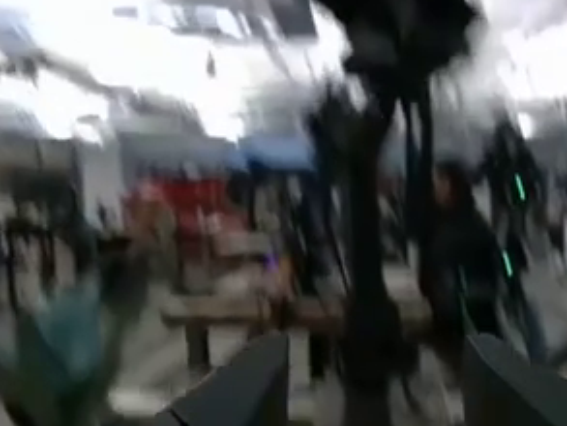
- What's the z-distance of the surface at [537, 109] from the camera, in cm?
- Around 368.1 centimetres.
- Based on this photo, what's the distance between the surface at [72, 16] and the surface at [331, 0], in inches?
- roughly 181.4 inches
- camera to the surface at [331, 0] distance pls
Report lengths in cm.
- Approximately 41.6 centimetres.
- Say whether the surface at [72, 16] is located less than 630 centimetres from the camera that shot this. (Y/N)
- Y
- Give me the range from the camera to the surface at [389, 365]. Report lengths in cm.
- Close to 72.6 centimetres.
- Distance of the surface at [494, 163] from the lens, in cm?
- Close to 270.6 centimetres.
